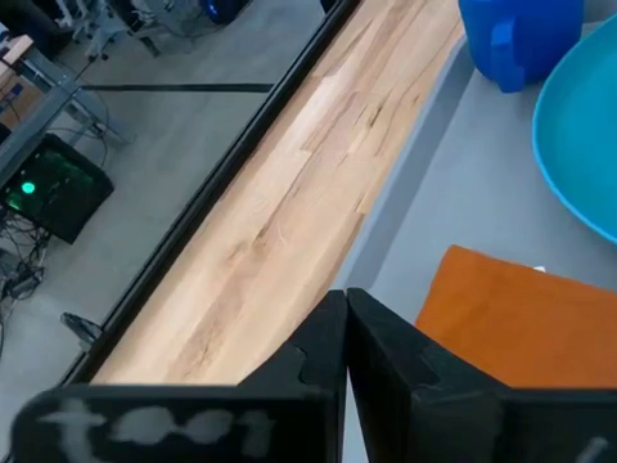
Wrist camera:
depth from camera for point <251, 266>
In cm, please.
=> 41.0 centimetres
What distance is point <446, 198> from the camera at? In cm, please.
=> 33.6 centimetres
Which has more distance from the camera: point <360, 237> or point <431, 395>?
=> point <360, 237>
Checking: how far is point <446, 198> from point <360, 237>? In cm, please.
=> 7.6 centimetres
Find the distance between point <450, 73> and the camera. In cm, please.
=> 38.5 centimetres
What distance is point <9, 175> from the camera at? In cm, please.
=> 240.8 centimetres
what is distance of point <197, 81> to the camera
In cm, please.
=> 303.1 centimetres
